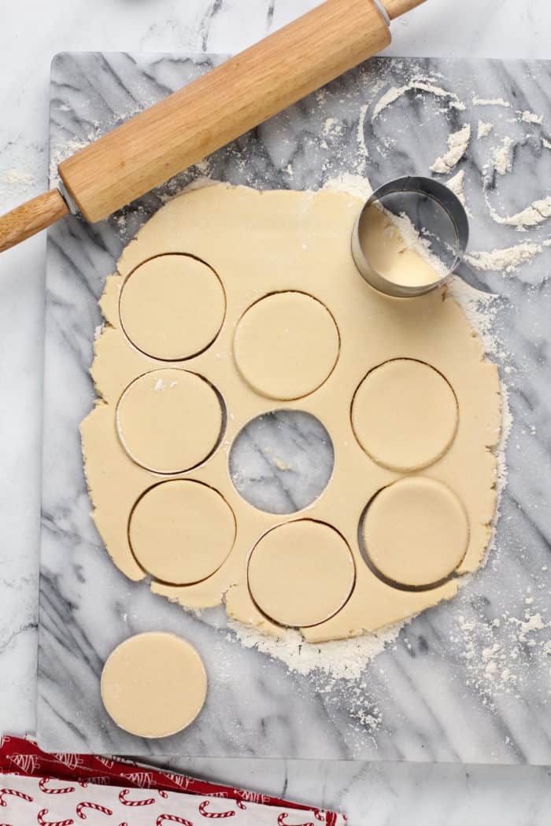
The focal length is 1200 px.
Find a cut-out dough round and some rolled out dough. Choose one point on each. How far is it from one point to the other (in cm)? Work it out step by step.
Cut-out dough round: at (404, 414), depth ≈ 79.2 cm
Rolled out dough: at (327, 389), depth ≈ 79.5 cm
Offset in the image plane ≈ 5.4 cm
Depth offset = 79.5 - 79.2 = 0.3 cm
Distance = √(offset in the image plane² + depth offset²) = √(5.4² + 0.3²) = 5.4 cm
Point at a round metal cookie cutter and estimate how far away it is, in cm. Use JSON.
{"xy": [426, 223], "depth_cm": 79.8}
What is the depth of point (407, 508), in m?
0.790
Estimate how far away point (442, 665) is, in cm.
79.9
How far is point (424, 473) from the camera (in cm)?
79.7
